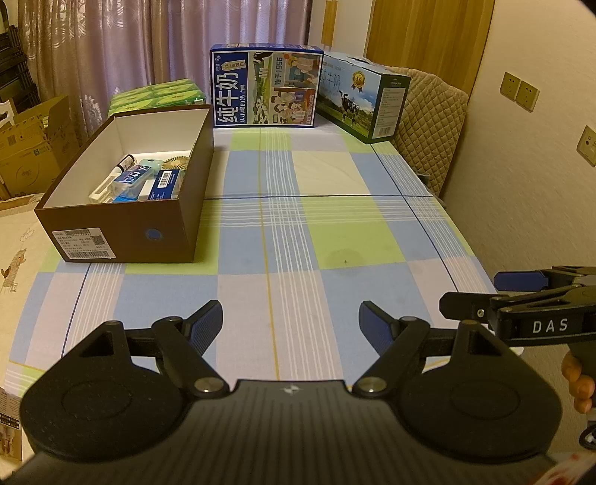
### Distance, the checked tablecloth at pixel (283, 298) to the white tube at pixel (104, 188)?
403 millimeters

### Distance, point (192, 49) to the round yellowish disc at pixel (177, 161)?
1100 millimeters

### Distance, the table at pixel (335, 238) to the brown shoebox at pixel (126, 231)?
308 millimeters

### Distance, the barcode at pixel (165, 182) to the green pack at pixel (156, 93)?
401 millimeters

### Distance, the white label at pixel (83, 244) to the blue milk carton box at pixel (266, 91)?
529 millimeters

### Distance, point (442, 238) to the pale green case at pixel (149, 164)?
585 millimeters

